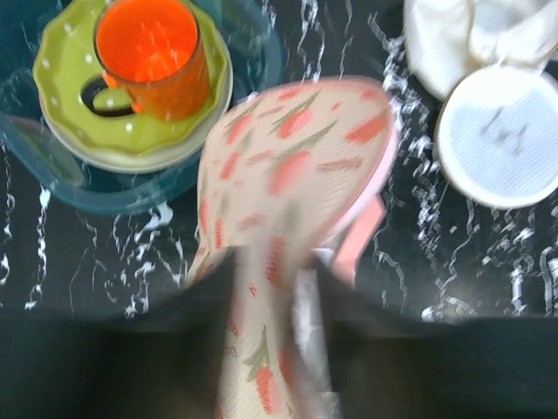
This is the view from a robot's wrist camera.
### I want to know how far the orange cup at pixel x=150, y=54 is from the camera. Answer in metres.
~0.290m

### Does the green plate at pixel x=65, y=83 lie beyond 0.75m of the camera?
nope

### Determine whether the spot at x=29, y=167 or the spot at x=533, y=267 is closer to the camera.
the spot at x=29, y=167

### Tell me the distance between the orange cup at pixel x=150, y=54 and the green plate at pixel x=65, y=83. Answer in metres.
~0.134m

### Tell me how far into the scene the spot at x=195, y=94 sits, measured from the camera. Answer in metres.
~0.331m

### Looking at this photo, what's the depth of the spot at x=128, y=182, in metres?
~0.364m

